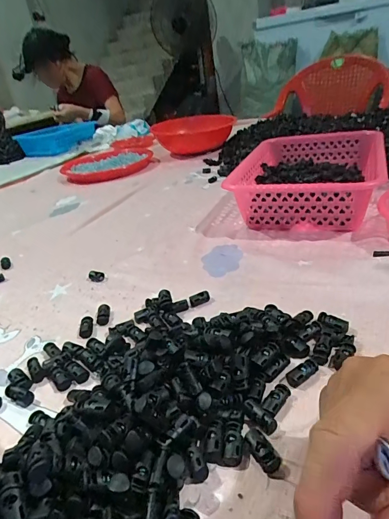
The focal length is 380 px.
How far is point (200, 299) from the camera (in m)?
0.419
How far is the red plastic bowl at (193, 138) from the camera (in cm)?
114.4
